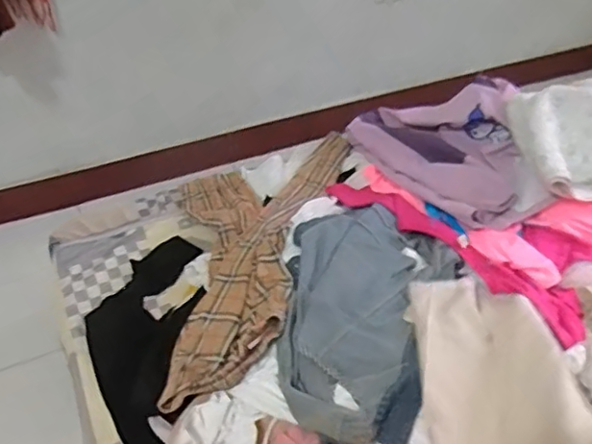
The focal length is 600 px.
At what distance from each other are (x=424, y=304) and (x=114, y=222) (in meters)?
0.654

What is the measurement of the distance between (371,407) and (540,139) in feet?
1.970

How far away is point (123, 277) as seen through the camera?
1.118 metres

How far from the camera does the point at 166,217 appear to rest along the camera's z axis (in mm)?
1222

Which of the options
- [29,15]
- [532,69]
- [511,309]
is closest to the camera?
[511,309]

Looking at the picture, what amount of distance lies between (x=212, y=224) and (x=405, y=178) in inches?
15.68

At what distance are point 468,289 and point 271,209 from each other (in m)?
0.411

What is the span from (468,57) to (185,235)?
1.421 meters

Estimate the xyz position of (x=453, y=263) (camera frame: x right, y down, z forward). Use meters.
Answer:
(0.261, 0.069, 0.986)

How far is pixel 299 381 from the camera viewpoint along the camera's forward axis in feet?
2.769

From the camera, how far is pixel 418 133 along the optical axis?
1304mm

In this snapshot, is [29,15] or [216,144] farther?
[216,144]

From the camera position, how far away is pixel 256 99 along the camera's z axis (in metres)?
1.818

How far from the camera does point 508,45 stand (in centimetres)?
217.5

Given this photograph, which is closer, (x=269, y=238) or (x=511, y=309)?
(x=511, y=309)

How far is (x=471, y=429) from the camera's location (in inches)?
28.47

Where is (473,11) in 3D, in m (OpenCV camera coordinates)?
(0.590, -0.702, 1.974)

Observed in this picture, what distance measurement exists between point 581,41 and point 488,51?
1.236 ft

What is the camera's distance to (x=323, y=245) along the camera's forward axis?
0.996 m

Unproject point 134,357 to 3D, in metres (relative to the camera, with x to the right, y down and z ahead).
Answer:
(-0.273, 0.229, 1.035)

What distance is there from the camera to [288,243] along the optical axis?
1.024 m

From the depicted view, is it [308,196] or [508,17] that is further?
[508,17]

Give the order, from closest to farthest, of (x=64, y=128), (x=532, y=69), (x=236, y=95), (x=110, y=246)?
(x=110, y=246), (x=64, y=128), (x=236, y=95), (x=532, y=69)
